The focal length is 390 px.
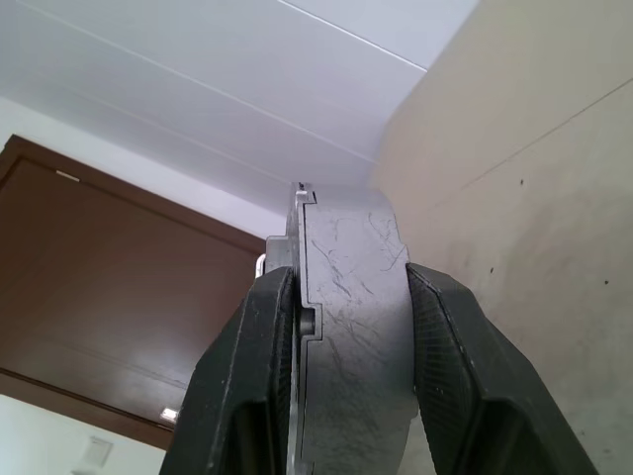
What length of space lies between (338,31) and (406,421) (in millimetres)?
766

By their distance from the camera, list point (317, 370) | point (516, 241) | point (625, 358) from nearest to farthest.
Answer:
point (317, 370)
point (625, 358)
point (516, 241)

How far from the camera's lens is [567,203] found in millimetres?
205

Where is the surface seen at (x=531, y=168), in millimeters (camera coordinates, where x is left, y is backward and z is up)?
(-142, -249, 43)

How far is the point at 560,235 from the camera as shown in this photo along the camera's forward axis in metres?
0.201

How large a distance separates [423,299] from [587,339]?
0.127 meters

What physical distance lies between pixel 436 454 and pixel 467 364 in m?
0.021

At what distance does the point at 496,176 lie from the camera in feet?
0.951

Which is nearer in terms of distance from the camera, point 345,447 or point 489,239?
point 345,447

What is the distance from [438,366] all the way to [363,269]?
2.8 centimetres

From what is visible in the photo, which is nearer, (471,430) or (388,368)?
(471,430)

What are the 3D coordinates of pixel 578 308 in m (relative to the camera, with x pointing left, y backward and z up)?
(-0.120, -0.173, -0.032)

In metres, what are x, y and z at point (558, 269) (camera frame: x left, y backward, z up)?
(-0.124, -0.193, -0.017)

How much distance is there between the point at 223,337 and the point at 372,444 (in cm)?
4.8

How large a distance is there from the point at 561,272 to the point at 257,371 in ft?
0.605

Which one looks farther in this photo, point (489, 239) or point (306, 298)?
point (489, 239)

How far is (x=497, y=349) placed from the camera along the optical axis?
0.213 ft

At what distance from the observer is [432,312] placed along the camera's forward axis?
0.075 meters

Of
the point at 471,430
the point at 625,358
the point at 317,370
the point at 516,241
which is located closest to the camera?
the point at 471,430

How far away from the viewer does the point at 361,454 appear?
0.298 ft

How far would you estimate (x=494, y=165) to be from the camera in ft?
0.982

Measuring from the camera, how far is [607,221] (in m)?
0.175

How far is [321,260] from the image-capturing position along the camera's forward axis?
0.298ft
